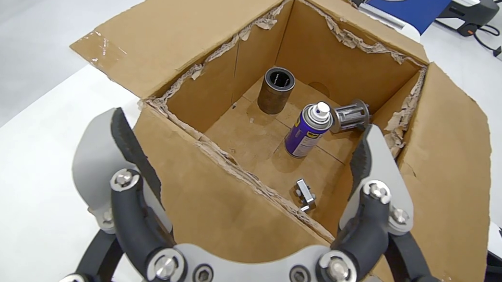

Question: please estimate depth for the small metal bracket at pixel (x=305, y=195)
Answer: 323 millimetres

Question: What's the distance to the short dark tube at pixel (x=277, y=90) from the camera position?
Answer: 359 millimetres

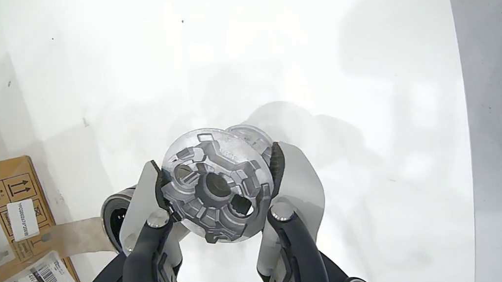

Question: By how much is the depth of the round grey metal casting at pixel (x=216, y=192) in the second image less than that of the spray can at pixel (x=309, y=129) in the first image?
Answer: 203 millimetres

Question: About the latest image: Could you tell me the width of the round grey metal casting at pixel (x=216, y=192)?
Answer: 50 millimetres

